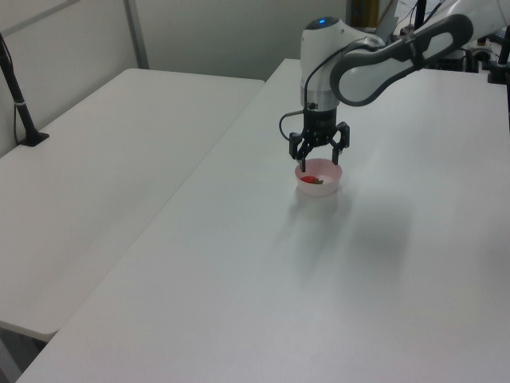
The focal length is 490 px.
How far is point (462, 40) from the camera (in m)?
0.838
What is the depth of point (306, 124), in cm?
109.4
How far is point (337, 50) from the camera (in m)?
0.975
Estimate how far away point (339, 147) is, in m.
1.152
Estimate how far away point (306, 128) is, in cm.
110.0
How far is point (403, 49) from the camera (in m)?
0.858
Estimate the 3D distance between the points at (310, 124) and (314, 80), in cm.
10.8
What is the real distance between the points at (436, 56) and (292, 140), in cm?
36.5
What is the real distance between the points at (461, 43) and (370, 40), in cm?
17.9
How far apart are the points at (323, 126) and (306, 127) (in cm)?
4.3
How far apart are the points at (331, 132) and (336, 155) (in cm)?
6.9
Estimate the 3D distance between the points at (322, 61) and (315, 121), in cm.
14.3
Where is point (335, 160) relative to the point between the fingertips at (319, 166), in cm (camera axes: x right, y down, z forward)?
3.8, -1.3, -0.3
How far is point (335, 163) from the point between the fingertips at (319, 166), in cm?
4.1
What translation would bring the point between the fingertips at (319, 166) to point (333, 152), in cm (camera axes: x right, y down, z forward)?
3.4, -3.3, -0.5
